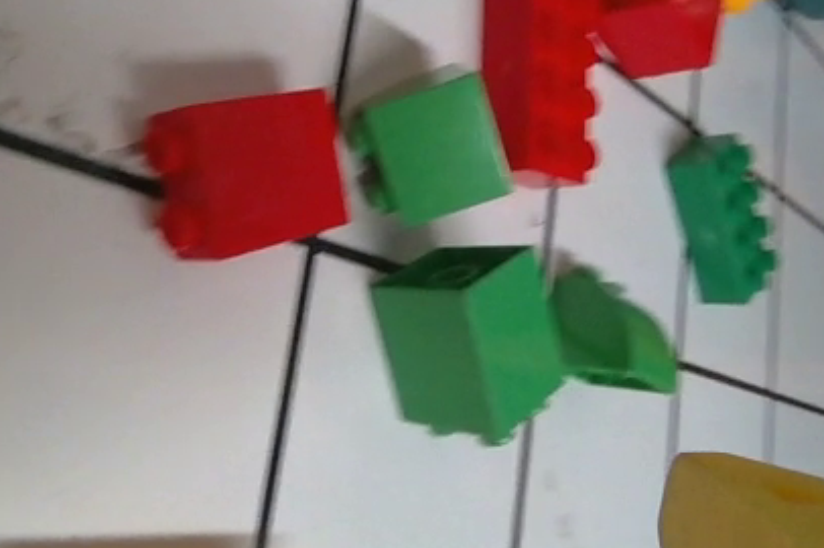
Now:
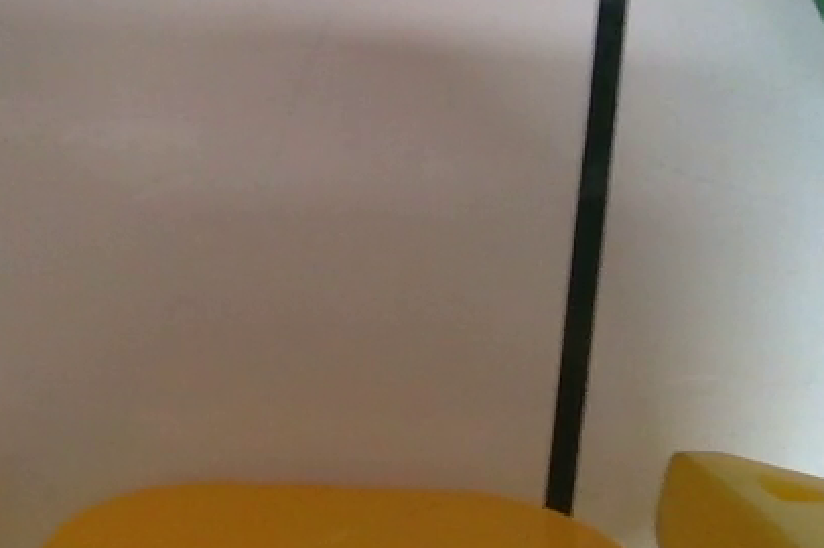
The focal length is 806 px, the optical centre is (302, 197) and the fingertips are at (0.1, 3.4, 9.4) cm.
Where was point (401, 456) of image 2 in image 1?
out of view
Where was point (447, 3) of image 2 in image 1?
[232, 303]
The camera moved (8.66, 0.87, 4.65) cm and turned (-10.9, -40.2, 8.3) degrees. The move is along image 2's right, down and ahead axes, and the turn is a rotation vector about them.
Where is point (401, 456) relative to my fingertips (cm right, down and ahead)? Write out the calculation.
Same point in image 1: out of view, so can't triangulate
Depth: about 10.5 cm
Right of the camera = (x - centre x) * depth / focal length = (401 - 302) * 10.5 / 806 = 1.3 cm
Down from the camera = (y - centre y) * depth / focal length = (456 - 197) * 10.5 / 806 = 3.4 cm
Offset = (right, down, depth) - fingertips = (1.3, 3.4, 10.5) - (0.1, 3.4, 9.4) = (1.2, 0.0, 1.1) cm
Would the fingertips close on that exact spot? maybe
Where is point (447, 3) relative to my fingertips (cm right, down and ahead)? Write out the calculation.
Same point in image 1: (232, 303)
Lens distortion: small
With the camera's turn undone = (232, 303) rotated by (10.9, 40.2, -8.3) degrees = (878, 111)
Disparity in x = 878 - 447 = 431 px
Pixels from centre = 878 - 302 = 576 px
Depth = (focal length * move right - pixels from centre * move ahead) / disparity = (806 * 8.66 - 576 * 4.65) / 431 = (6979.96 - 2678.4) / 431 = 4301.56 / 431 = 10.0 cm
Right of the camera = (x - centre x) * depth / focal length = (447 - 302) * 10.0 / 806 = 1.8 cm
Down from the camera = (y - centre y) * depth / focal length = (3 - 197) * 10.0 / 806 = -2.4 cm
Offset = (right, down, depth) - fingertips = (1.8, -2.4, 10.0) - (0.1, 3.4, 9.4) = (1.7, -5.8, 0.6) cm
Would the fingertips close on that exact spot? no
